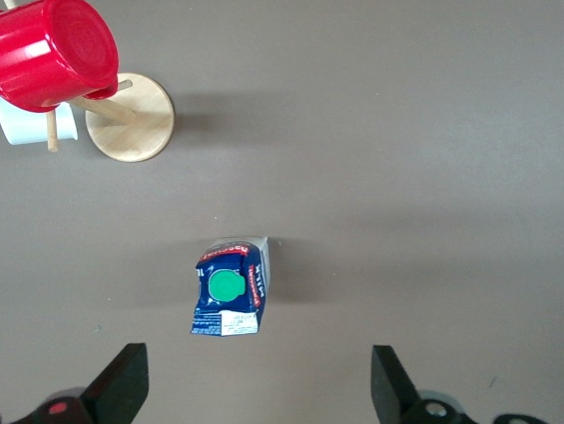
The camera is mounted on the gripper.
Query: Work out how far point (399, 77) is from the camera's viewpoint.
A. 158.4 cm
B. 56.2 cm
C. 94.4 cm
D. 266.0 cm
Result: B
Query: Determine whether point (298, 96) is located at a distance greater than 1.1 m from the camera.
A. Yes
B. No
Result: B
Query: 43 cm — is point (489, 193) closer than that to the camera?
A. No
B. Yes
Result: A
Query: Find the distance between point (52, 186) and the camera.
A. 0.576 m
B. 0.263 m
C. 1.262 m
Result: A
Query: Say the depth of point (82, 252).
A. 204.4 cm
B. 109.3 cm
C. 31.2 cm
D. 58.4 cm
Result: D
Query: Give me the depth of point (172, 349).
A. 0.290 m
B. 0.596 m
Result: B
